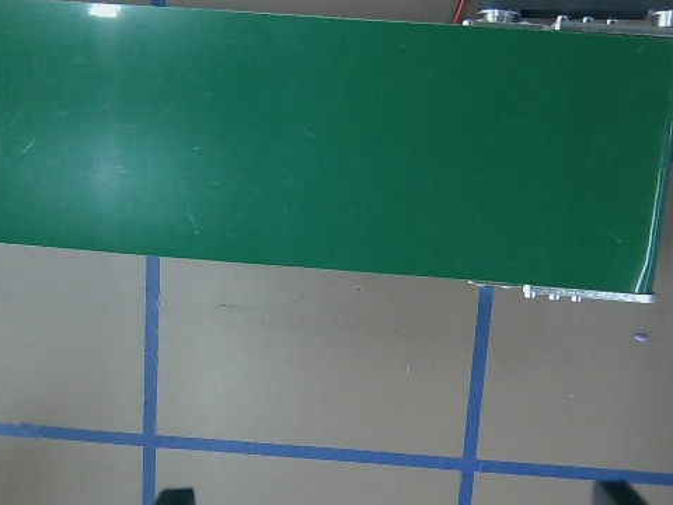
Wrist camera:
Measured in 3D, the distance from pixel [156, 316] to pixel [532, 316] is two hundred seventy-seven millimetres.
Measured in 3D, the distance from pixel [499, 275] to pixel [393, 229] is seventy-two millimetres.
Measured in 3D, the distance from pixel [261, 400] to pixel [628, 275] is two hundred seventy-two millimetres.
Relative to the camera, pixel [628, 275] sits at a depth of three hundred ninety-five millimetres.
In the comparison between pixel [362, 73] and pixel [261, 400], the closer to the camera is pixel [362, 73].
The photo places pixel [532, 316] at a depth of four hundred sixty-eight millimetres.
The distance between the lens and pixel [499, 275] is three hundred ninety-eight millimetres.
